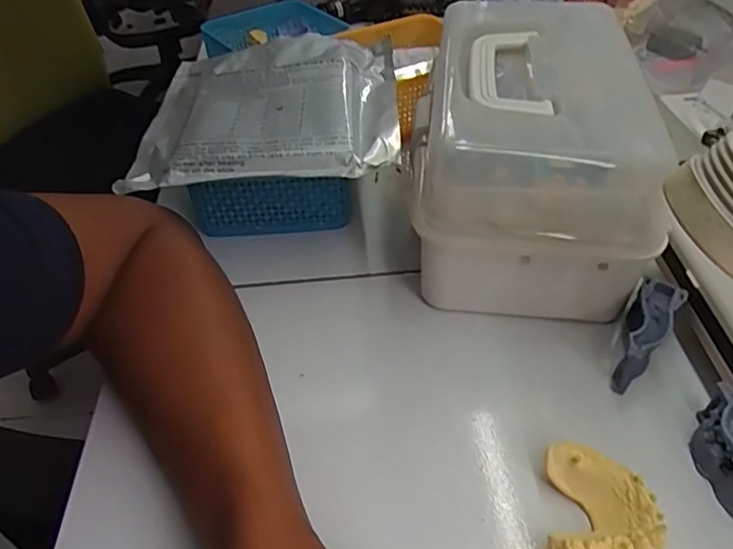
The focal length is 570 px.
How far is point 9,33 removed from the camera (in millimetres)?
1029

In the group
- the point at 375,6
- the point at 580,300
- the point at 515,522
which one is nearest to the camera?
the point at 515,522

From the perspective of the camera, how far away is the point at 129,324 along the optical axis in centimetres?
32.5

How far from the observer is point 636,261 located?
13.75 inches

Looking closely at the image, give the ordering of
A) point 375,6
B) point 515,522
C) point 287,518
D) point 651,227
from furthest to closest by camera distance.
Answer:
point 375,6 → point 651,227 → point 515,522 → point 287,518

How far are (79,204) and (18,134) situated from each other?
1.01 meters

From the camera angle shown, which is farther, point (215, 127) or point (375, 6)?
point (375, 6)

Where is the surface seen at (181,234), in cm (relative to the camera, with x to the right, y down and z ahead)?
(-11.0, -2.4, 33.9)

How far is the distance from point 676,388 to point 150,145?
15.70 inches

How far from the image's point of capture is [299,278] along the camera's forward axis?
43.1 cm

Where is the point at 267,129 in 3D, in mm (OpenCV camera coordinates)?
(-73, -107, 424)

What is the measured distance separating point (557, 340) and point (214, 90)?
0.33 meters

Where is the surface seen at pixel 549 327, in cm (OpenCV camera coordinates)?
(12.5, 3.6, 39.2)

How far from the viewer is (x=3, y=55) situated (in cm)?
106.0

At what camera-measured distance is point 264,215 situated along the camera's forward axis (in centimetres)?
45.2

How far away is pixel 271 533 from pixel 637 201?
27.2 centimetres

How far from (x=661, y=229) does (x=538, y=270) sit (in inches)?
2.96

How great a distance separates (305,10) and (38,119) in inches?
30.47

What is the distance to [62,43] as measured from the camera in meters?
1.01

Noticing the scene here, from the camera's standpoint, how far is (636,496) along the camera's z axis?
290mm

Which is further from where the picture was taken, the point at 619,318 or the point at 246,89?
the point at 246,89

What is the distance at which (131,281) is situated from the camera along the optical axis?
32.8 centimetres
